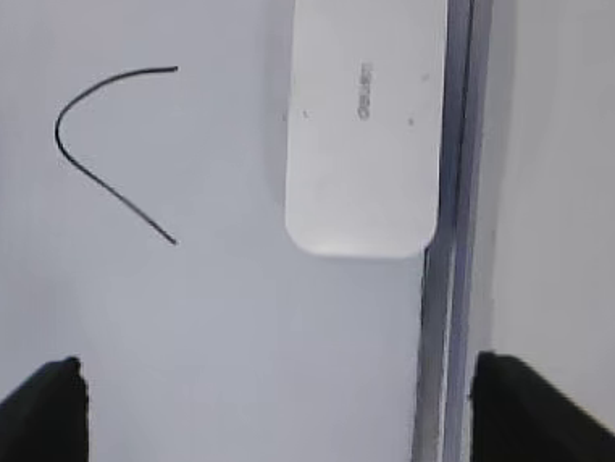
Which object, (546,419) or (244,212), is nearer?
(546,419)

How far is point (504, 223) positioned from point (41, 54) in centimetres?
23.2

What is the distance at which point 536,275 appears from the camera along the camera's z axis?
13.69 inches

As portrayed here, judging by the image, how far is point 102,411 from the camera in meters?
0.370

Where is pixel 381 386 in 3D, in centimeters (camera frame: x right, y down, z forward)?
(3.3, 6.8, 34.8)

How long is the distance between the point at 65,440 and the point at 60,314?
0.926ft

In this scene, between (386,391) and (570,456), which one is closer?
(570,456)

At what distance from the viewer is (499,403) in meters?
0.108

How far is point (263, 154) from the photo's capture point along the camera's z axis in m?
0.363

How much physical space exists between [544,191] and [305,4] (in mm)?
130

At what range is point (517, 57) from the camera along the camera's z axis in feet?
1.152

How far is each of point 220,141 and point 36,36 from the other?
106 mm

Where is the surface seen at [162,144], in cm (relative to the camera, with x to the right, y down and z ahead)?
(-6.8, -4.1, 37.1)

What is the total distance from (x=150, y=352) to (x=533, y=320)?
0.568 ft

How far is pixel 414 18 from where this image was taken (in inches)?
12.87

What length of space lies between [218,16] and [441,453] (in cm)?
22.0

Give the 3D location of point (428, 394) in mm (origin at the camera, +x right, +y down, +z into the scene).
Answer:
(53, 71, 345)

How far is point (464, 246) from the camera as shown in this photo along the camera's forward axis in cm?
35.1

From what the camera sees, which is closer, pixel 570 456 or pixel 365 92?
pixel 570 456

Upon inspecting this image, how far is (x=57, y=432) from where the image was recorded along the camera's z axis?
104 millimetres

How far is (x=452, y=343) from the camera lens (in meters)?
0.348
